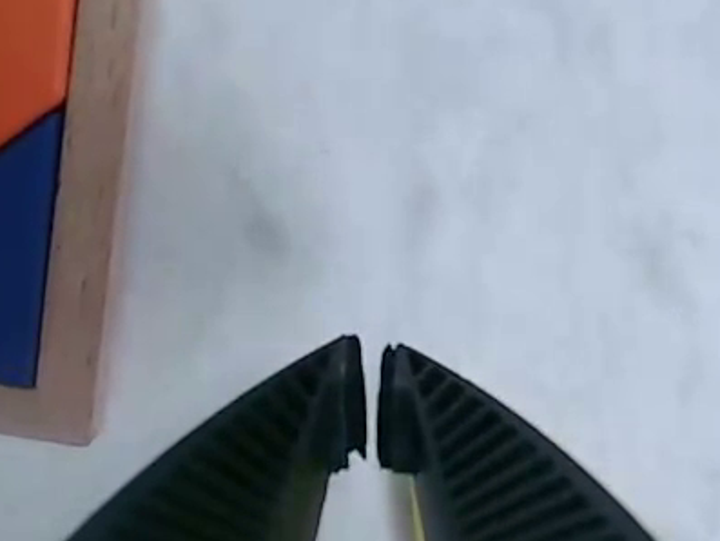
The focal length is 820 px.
<question>Distance of the spot at (71, 347) from the lens (centimetres)?</question>
<answer>approximately 14.7 centimetres</answer>
<question>Distance of the spot at (11, 218) from the lens (centimetres)?</question>
<answer>approximately 14.2 centimetres</answer>
<question>Distance of the spot at (106, 440) from the lens (centimetres)?</question>
<answer>approximately 16.1 centimetres</answer>
<question>Distance of the spot at (644, 6) from the lens (centimetres)?</question>
<answer>approximately 13.6 centimetres</answer>
<question>Distance of the spot at (131, 521) from the lens (centimetres)?</question>
<answer>approximately 9.2 centimetres</answer>
<question>Distance of the spot at (180, 49) from the lens (centimetres)?</question>
<answer>approximately 14.3 centimetres</answer>
<question>Determine the distance from the spot at (11, 218) to the spot at (71, 216). I need it in centimetres.</question>
<answer>approximately 1.0 centimetres</answer>
